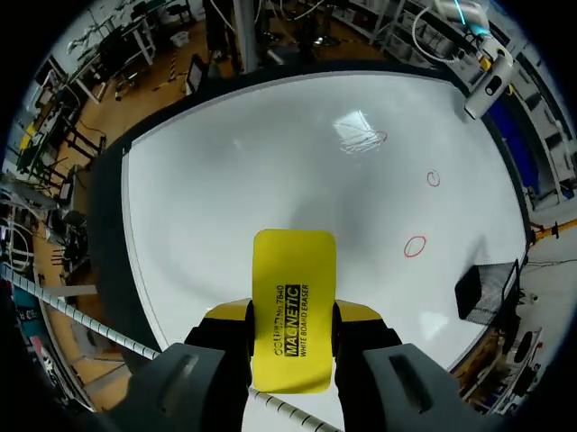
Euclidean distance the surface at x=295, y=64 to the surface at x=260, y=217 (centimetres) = 29.7
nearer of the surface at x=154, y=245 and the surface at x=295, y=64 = surface at x=154, y=245
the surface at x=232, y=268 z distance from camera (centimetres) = 19.2
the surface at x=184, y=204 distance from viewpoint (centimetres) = 20.2
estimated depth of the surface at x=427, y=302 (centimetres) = 19.3
